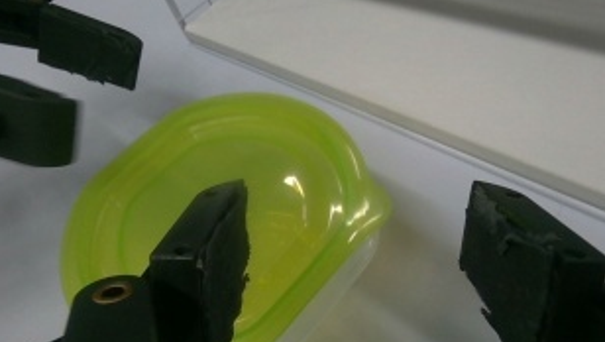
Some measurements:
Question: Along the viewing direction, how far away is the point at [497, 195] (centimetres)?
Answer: 9.0

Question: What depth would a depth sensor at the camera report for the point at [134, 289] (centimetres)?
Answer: 6.7

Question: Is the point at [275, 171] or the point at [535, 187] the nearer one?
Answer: point at [275, 171]

